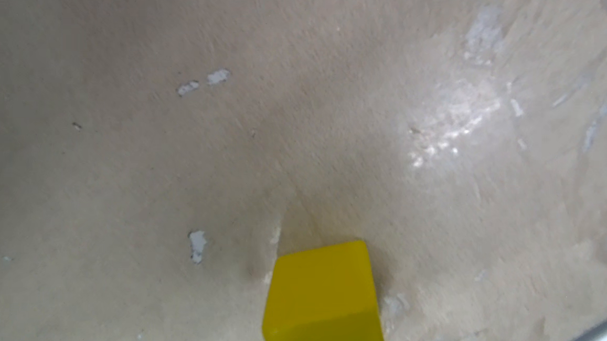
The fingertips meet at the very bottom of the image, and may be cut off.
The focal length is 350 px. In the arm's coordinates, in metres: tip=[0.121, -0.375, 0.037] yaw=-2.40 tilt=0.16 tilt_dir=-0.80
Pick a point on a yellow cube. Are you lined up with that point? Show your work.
Yellow cube: pixel (322, 312)
Where the gripper would land: (325, 340)
Error right in the image ≈ 0.000 m
Error up in the image ≈ 0.011 m
Image right, in the arm's axes = (cos(yaw), sin(yaw)) = (cos(-2.40), sin(-2.40)) = (-0.737, -0.675)
Image up, in the arm's axes = (-sin(yaw), cos(yaw)) = (0.675, -0.737)
Move = error right × image right + error up × image up = 0.000 × (-0.737, -0.675) + 0.011 × (0.675, -0.737) = (0.007, -0.008) m
Target = tip + move = (0.121, -0.375) + (0.007, -0.008) = (0.128, -0.383) m
Distance to move = √(0.007² + (-0.008)²) = 0.011 m
Lined up (within 0.02 m)? 0.011 < 0.02, so yes
